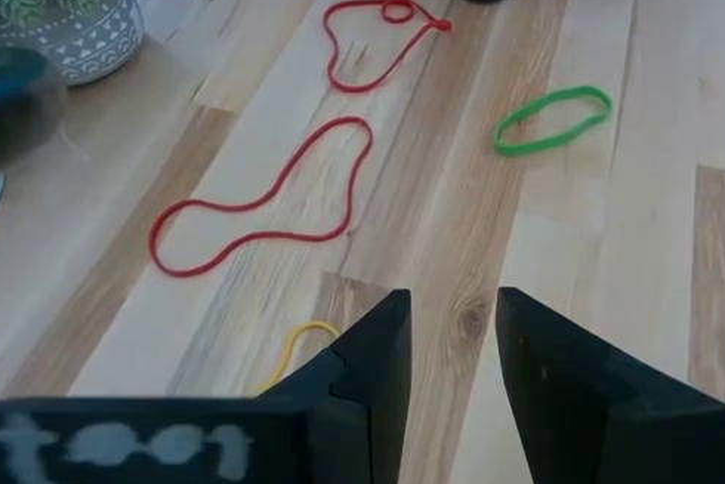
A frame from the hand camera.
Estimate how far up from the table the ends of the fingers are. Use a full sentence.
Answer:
The tool tip's height over the table is 0.111 m.
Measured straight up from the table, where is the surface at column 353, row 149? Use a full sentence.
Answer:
Relative to the table, the height of the surface at column 353, row 149 is 0.000 m.
